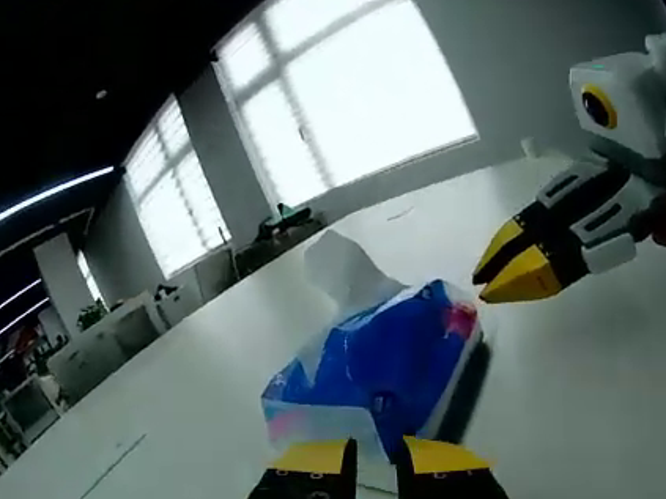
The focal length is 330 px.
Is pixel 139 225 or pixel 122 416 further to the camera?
pixel 139 225

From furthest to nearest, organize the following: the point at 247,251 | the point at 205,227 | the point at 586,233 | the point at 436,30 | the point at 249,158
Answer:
the point at 205,227 → the point at 249,158 → the point at 247,251 → the point at 436,30 → the point at 586,233

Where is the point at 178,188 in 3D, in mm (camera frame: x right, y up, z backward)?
(-1817, 736, -3570)

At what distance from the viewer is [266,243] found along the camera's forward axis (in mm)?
2484

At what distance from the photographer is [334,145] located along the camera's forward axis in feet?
8.15

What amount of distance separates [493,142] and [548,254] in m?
1.98

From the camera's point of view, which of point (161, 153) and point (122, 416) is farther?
point (161, 153)

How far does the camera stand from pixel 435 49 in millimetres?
1851

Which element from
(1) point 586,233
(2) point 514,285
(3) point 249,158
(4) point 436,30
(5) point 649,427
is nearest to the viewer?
(5) point 649,427

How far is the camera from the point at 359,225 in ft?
3.82

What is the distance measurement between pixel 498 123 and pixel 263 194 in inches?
78.10

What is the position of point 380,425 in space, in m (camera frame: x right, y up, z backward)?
(0.019, -0.080, -0.136)

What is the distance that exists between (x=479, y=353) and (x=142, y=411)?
0.46 meters

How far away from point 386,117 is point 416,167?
16.88 inches

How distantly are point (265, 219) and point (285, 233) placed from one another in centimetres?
48.0

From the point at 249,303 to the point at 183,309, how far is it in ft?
7.29

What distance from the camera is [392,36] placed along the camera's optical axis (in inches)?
77.25

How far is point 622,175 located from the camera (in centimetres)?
14.4

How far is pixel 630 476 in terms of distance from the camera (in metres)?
0.07

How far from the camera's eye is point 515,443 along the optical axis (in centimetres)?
12.6

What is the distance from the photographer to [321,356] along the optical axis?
0.571ft

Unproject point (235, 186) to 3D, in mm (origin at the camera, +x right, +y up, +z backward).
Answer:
(-939, 603, -3059)

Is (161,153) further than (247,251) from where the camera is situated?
Yes
